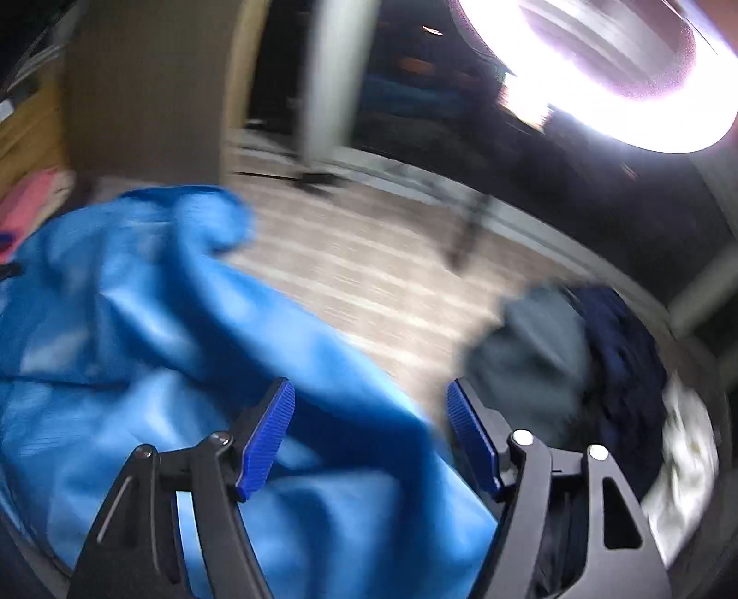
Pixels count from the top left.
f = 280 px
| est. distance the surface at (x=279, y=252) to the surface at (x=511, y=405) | 253mm |
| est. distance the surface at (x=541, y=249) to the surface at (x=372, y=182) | 277mm |
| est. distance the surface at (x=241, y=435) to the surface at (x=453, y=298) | 252mm |
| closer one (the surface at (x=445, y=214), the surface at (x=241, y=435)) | the surface at (x=241, y=435) |
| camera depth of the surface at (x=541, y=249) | 377mm |
